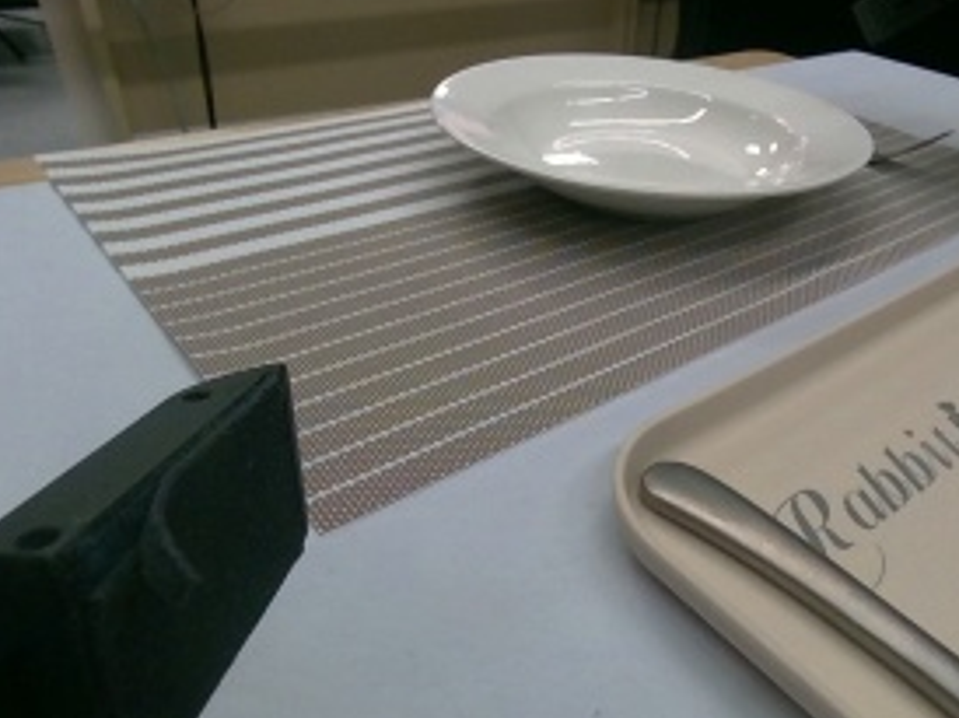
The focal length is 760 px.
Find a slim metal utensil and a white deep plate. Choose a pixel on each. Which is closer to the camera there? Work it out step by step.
Slim metal utensil: at (684, 492), depth ≈ 19.3 cm
White deep plate: at (652, 138), depth ≈ 42.6 cm
Depths: 19.3 < 42.6
Closer to the camera: slim metal utensil
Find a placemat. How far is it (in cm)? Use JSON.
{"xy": [323, 246], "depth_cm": 30.5}
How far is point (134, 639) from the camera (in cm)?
6.0
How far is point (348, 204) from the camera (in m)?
0.340
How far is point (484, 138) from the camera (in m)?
0.336
